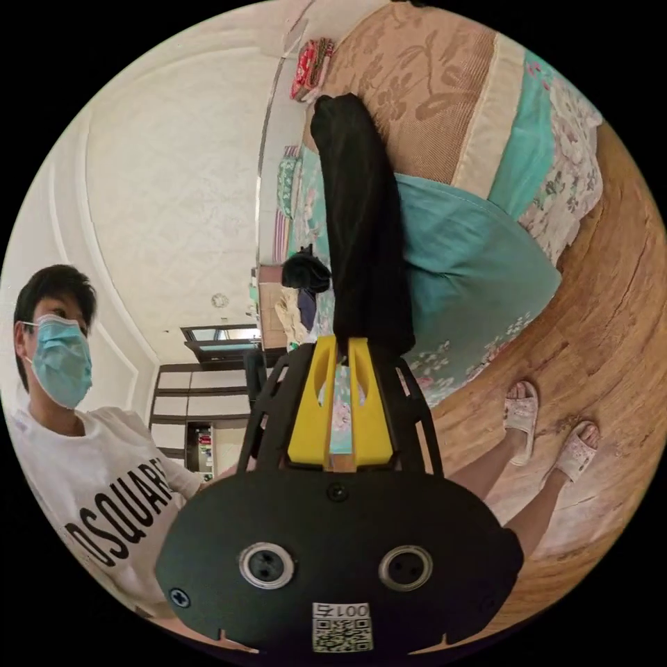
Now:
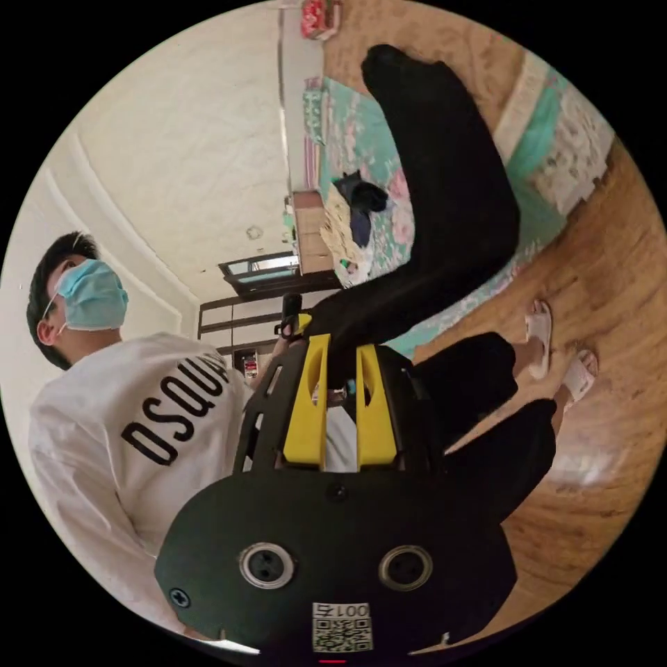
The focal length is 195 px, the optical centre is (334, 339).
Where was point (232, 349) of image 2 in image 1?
[186, 420]
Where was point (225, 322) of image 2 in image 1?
[182, 389]
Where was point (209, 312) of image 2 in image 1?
[168, 375]
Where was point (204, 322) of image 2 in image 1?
[161, 385]
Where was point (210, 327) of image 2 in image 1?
[166, 391]
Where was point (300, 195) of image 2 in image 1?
[266, 269]
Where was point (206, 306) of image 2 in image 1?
[165, 368]
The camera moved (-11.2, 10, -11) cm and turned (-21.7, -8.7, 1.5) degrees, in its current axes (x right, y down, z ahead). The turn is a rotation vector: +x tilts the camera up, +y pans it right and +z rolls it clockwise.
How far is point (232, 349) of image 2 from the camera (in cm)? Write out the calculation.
In image 1: (186, 420)
Lens distortion: too large to triangulate
Depth by eye ≈ 289.5 cm
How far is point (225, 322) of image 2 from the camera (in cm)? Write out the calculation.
In image 1: (182, 389)
Lens distortion: too large to triangulate
Depth by eye ≈ 302.0 cm
